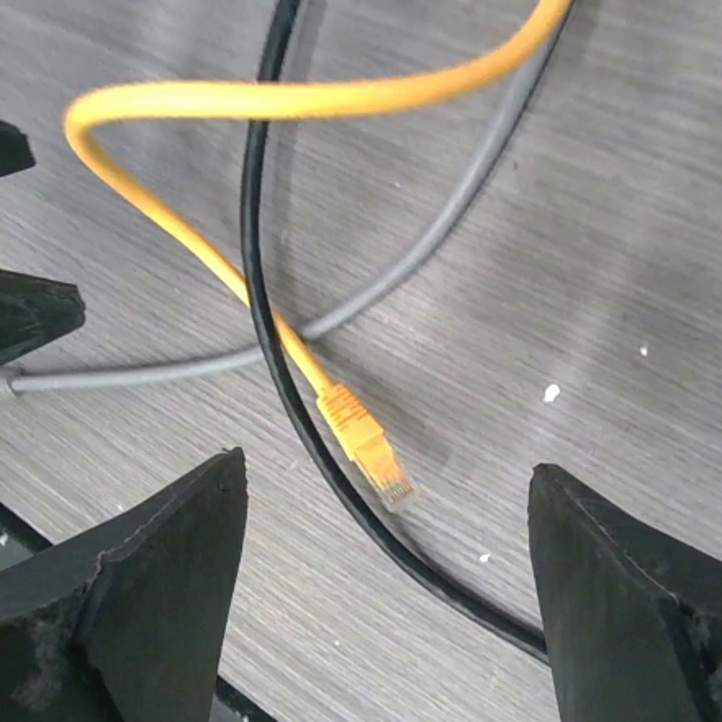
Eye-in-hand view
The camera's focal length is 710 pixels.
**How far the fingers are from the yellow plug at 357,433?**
I estimate 0.073 m.

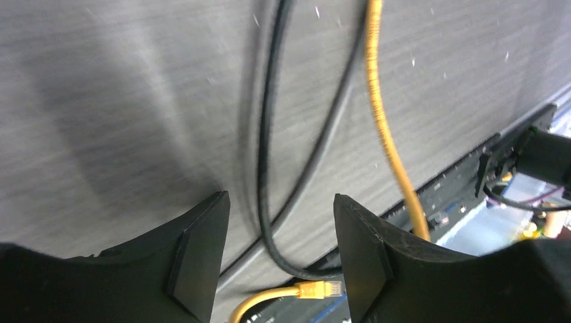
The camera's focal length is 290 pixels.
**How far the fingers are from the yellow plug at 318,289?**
I estimate 0.116 m.

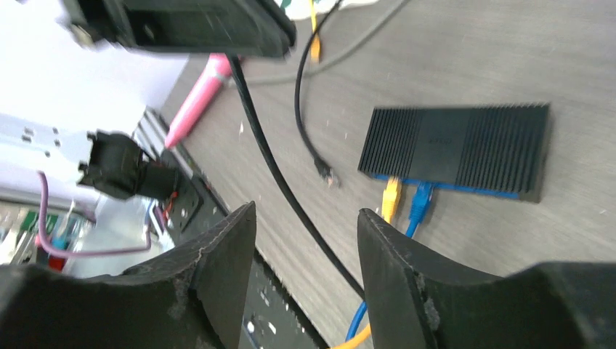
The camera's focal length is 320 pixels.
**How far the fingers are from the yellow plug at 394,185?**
I estimate 0.149 m.

